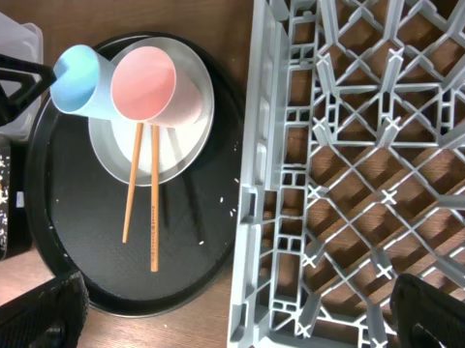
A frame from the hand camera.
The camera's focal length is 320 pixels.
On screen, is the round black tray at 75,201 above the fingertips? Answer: Yes.
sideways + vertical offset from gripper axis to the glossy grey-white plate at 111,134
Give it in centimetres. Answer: Shift 17 centimetres to the left and 6 centimetres down.
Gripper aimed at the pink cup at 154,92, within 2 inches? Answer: No
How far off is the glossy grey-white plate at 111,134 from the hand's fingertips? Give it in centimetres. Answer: My estimate: 38 centimetres.
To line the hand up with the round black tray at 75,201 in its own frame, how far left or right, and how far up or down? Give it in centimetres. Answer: Aligning the claw with the round black tray at 75,201 in the gripper frame takes 23 centimetres to the left and 15 centimetres down.
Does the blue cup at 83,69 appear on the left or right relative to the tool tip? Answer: The answer is left.
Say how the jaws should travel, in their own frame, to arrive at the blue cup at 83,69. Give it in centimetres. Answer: Using the gripper's own axes, the move from the fingertips to the blue cup at 83,69 is 18 centimetres to the left, 3 centimetres up and 32 centimetres forward.
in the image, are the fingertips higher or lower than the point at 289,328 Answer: The fingertips are higher in the image.
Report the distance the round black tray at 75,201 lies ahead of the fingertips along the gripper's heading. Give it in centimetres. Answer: That'd be 32 centimetres.
